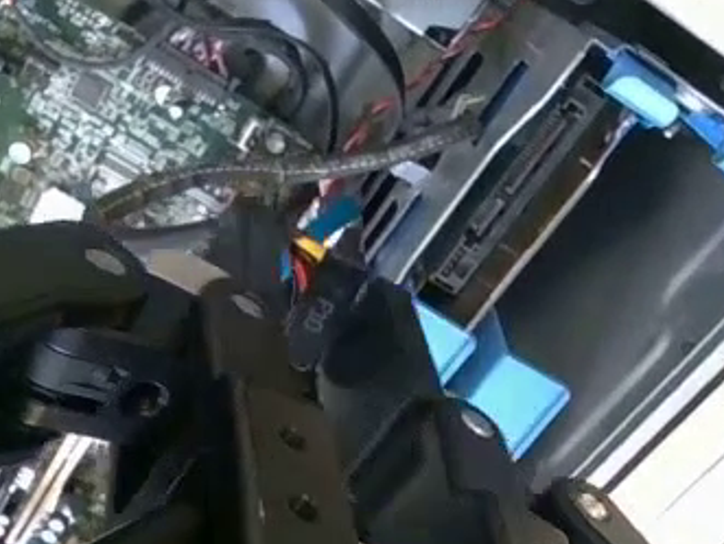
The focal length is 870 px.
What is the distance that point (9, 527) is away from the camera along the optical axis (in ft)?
1.342

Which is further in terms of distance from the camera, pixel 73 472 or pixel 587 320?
pixel 73 472

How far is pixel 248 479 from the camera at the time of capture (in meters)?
0.081

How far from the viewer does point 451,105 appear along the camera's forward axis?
0.811 ft

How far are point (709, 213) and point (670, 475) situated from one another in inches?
8.61

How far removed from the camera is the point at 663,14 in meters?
0.195

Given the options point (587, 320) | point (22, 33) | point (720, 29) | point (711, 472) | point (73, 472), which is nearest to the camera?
point (720, 29)

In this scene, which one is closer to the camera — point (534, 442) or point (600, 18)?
point (600, 18)

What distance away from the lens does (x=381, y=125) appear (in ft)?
0.897

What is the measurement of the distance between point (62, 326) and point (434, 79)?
18.6 centimetres

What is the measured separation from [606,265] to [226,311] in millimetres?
193

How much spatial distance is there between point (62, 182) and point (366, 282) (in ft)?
0.769

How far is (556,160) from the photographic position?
0.209 metres

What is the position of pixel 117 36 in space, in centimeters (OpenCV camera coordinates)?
(-9.2, -8.9, 32.4)

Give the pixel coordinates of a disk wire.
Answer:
[333, 309]

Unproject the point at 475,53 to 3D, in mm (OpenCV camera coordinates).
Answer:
(33, -64, 262)

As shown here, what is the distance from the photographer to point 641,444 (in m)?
0.223

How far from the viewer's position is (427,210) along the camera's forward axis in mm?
238
